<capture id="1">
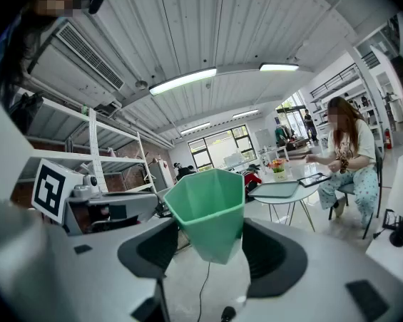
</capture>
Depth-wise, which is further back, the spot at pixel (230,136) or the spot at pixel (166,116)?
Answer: The spot at pixel (230,136).
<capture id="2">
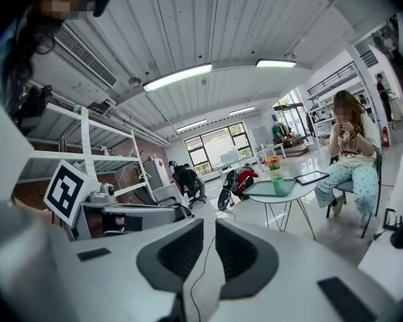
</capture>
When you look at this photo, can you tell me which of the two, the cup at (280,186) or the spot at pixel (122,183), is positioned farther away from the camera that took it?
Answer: The spot at pixel (122,183).
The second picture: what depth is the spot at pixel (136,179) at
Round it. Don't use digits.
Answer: Two hundred forty-two centimetres.
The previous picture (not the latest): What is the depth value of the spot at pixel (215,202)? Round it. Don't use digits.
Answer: Eleven centimetres.
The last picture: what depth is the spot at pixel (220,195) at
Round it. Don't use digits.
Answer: Two hundred thirteen centimetres.
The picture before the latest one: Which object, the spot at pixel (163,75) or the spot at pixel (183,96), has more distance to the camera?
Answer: The spot at pixel (183,96).
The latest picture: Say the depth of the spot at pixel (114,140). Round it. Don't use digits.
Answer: One hundred fifty-eight centimetres.
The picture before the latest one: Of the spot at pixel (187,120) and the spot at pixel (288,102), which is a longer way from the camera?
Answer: The spot at pixel (288,102).
